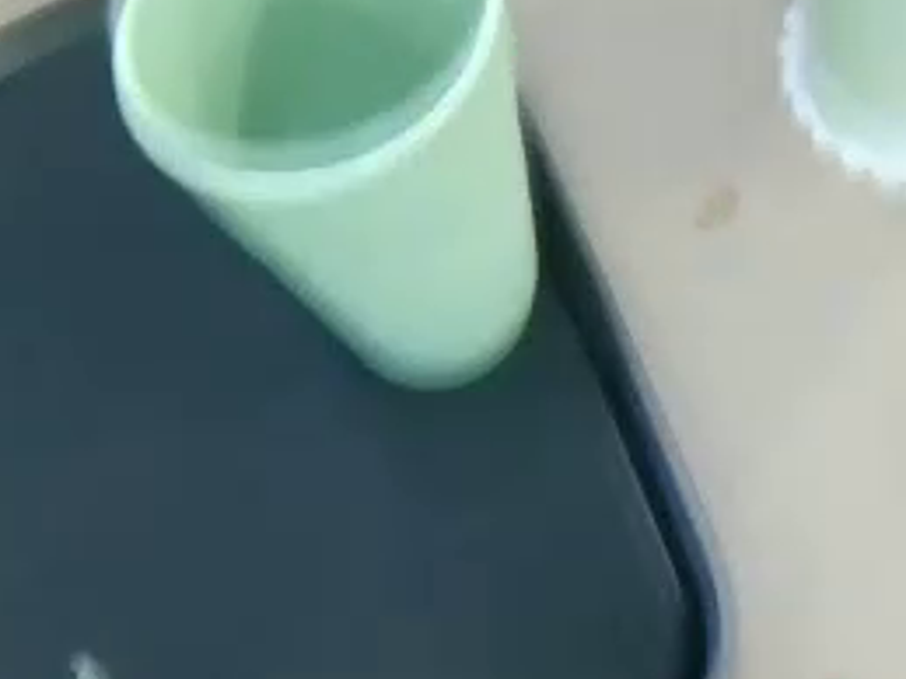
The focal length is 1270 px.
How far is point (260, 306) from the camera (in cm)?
42.1
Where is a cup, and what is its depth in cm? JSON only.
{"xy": [313, 36], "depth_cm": 32.9}
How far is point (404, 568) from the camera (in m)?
0.387
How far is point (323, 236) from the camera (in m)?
0.276
